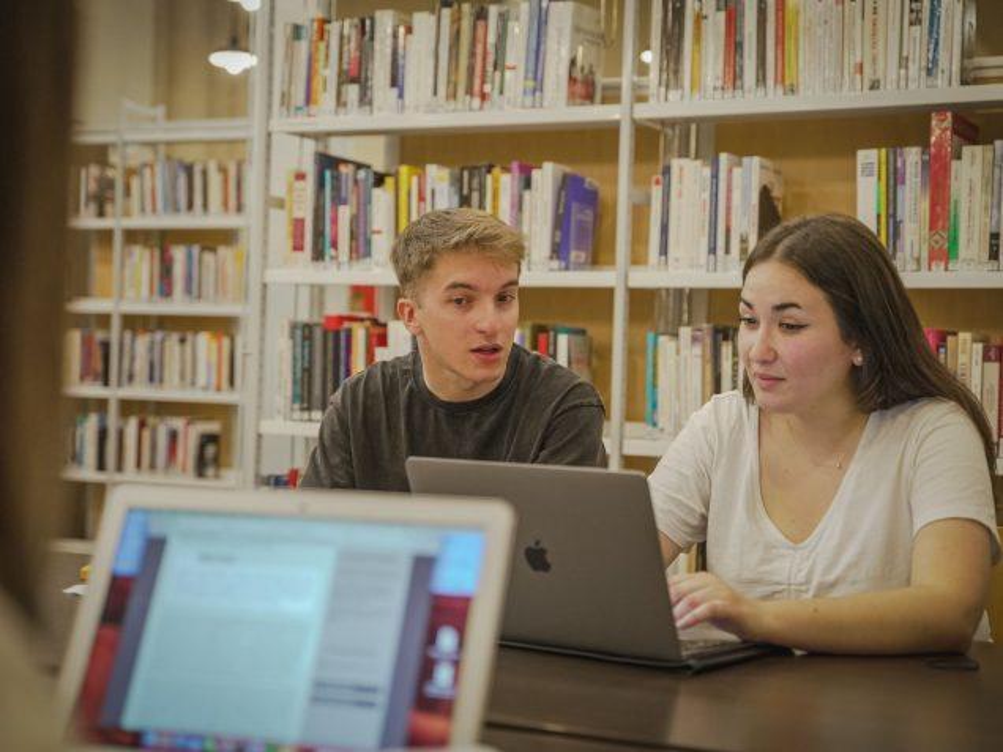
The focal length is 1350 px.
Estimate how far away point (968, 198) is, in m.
3.072
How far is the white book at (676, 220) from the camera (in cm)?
338.7
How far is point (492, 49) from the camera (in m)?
3.578
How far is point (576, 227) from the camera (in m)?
3.549
